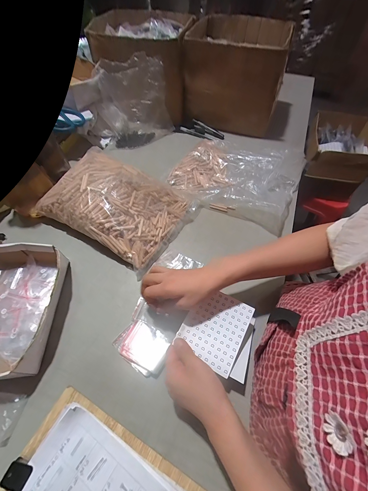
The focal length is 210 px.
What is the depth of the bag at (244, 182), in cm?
62.0
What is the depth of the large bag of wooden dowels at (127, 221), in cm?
54.2
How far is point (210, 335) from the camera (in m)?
0.371
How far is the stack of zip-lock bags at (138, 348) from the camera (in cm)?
39.8
